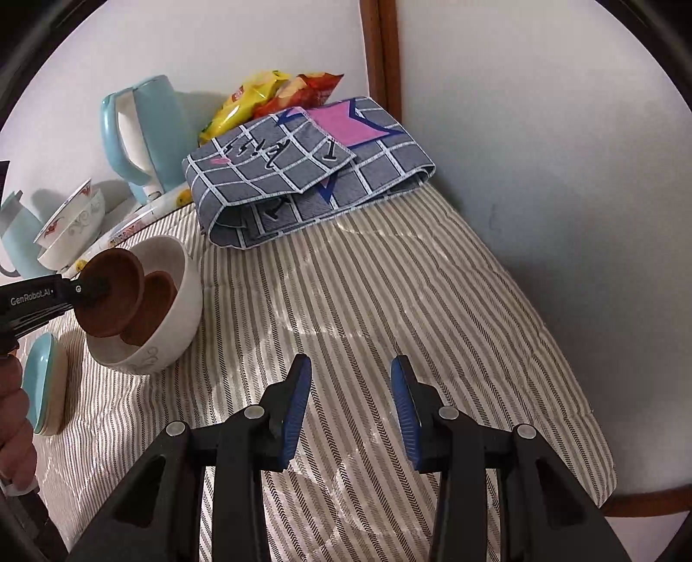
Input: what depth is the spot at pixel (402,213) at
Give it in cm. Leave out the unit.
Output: 25.6
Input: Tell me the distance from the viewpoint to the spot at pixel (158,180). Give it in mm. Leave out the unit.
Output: 288
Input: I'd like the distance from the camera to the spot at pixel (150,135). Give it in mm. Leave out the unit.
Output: 243
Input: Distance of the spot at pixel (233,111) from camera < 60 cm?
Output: yep
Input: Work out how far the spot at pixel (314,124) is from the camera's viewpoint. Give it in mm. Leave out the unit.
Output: 265
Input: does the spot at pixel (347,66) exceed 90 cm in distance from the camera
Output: nope
